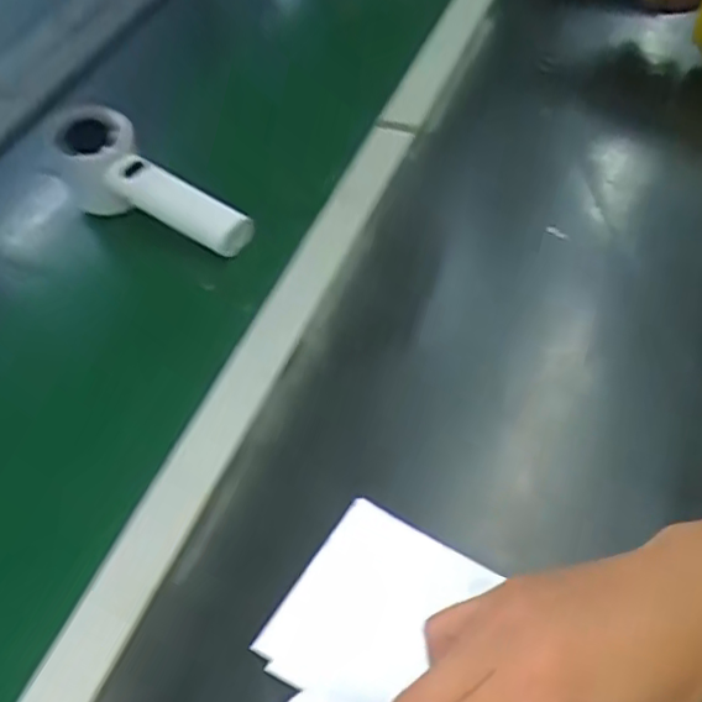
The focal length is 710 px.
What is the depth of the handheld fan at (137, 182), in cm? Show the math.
Edge pixels: (60, 113), (234, 257)
Actual size ≈ 15.9 cm
Apparent size = √((234 − 60)² + (257 − 113)²) = 226 px
Depth = focal length × actual size / apparent size = 710 × 15.9 / 226 = 50.0 cm
